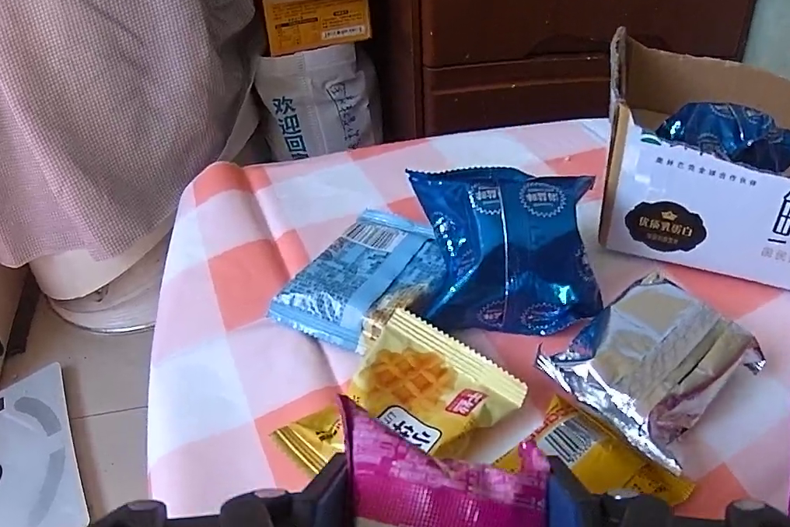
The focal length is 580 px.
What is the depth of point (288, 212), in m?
0.33
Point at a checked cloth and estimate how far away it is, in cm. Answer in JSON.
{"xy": [222, 370], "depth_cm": 25.1}
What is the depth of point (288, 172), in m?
0.36
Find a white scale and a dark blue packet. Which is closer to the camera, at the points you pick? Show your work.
White scale: at (1, 477), depth ≈ 51.8 cm
Dark blue packet: at (502, 251), depth ≈ 23.6 cm
Comparison: 23.6 < 51.8
Closer: dark blue packet
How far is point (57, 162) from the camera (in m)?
0.47
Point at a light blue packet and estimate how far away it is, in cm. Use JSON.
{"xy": [357, 279], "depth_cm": 26.4}
